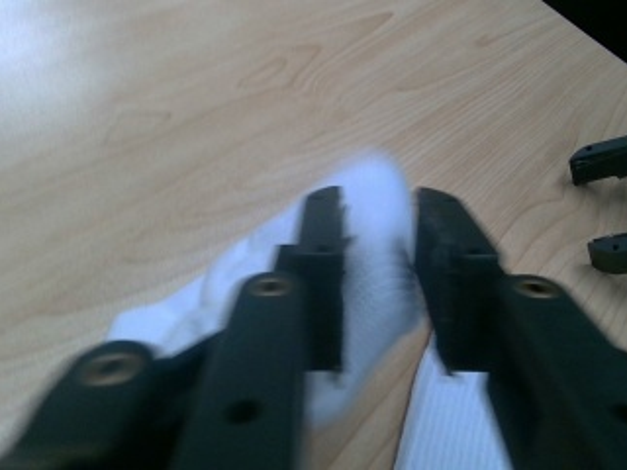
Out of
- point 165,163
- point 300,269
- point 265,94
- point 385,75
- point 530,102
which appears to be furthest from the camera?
point 530,102

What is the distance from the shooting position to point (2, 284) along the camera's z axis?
149mm

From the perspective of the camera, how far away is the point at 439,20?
0.964 ft

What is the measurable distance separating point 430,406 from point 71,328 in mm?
125

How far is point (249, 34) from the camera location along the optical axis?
23.9cm

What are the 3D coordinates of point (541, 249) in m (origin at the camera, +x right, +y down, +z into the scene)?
(0.118, 0.008, 0.210)

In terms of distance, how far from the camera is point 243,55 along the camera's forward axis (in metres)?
0.229

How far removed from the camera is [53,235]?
0.526 feet

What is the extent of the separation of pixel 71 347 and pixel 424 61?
0.243 metres

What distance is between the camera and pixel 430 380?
15.3 centimetres

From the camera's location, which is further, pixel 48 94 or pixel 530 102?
pixel 530 102

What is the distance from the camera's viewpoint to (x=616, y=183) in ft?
0.821

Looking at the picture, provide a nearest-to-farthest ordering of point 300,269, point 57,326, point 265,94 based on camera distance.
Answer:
point 300,269 < point 57,326 < point 265,94

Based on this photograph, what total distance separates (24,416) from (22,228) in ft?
0.214

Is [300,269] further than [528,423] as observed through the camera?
Yes

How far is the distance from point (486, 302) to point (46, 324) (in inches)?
5.45

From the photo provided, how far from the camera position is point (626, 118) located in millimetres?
289

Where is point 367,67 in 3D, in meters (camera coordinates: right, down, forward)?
(0.032, -0.100, 0.249)

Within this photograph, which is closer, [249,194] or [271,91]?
[249,194]

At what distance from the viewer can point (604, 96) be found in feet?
0.973

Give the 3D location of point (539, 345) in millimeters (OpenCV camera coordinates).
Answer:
(34, 16, 60)

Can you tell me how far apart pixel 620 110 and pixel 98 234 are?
0.343 metres

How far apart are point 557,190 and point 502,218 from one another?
0.051m
